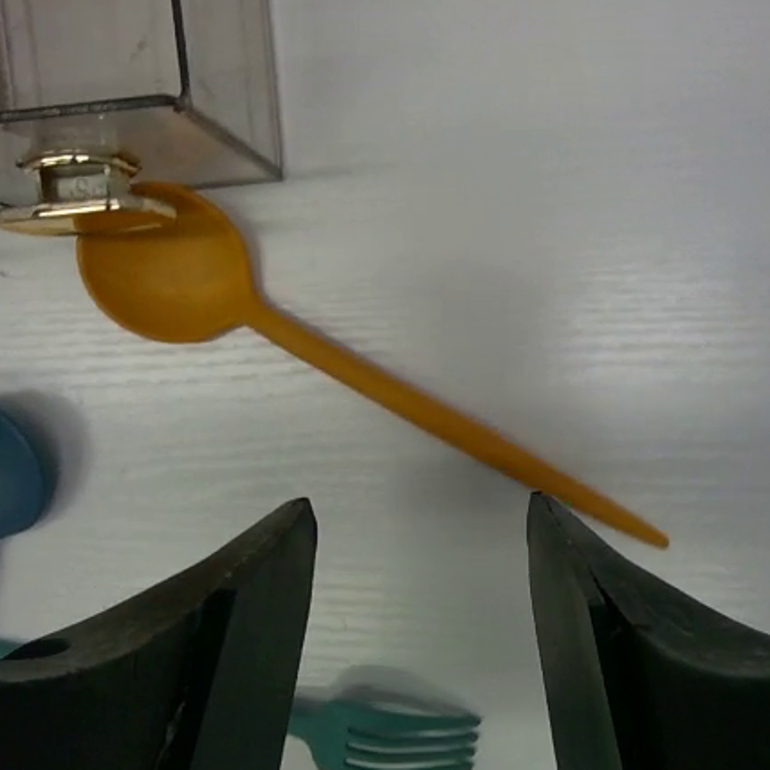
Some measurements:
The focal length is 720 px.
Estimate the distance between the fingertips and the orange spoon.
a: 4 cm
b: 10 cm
b
